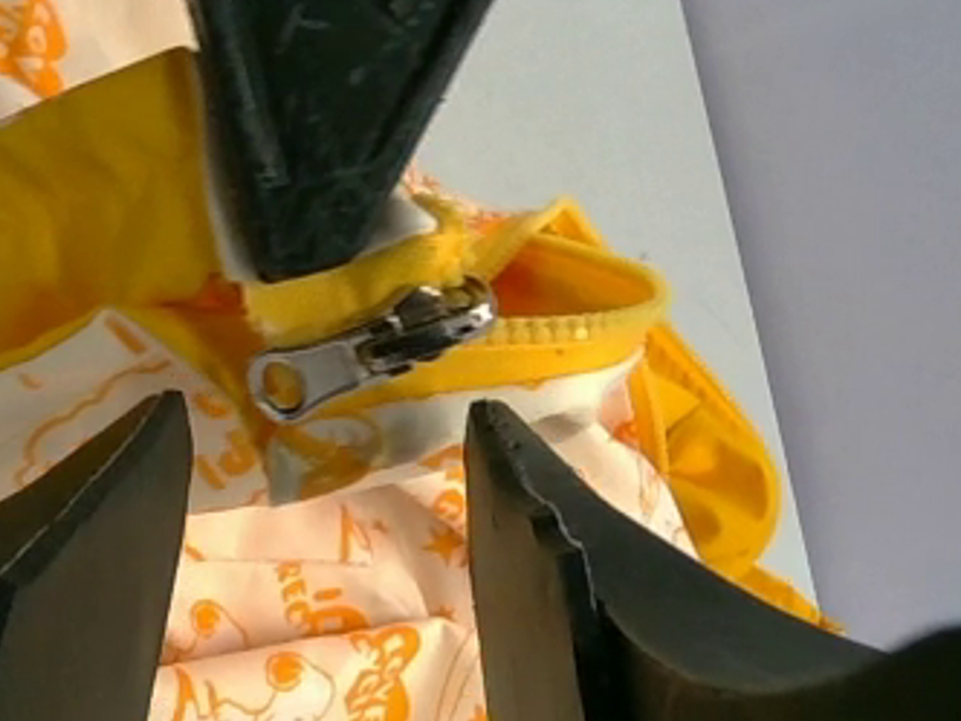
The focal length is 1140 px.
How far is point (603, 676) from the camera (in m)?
0.07
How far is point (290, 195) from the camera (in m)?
0.14
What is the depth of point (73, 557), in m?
0.09
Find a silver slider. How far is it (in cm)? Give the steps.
Location: (377, 348)
Opposite edges: (256, 398), (493, 296)
Size in pixels = √((493 - 256)² + (398 - 296)²) = 258 px
Real size ≈ 3.6 cm
Distance from the camera = focal length · real size / size in pixels = 1140 · 3.6 / 258 = 15.9 cm
